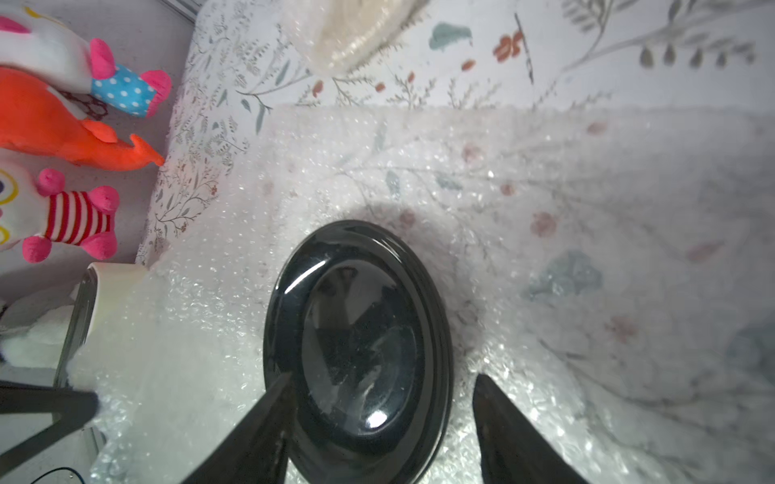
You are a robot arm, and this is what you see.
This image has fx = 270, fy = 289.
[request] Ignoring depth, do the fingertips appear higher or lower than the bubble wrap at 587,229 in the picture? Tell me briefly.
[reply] The fingertips are lower in the picture.
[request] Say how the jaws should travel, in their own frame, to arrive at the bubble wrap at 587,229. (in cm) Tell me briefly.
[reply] It's 9 centimeters right, 4 centimeters up and 5 centimeters forward.
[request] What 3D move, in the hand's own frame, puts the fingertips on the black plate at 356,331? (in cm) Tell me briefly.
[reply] Go 2 centimeters left, 4 centimeters down and 7 centimeters forward.
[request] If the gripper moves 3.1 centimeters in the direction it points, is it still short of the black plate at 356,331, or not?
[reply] yes
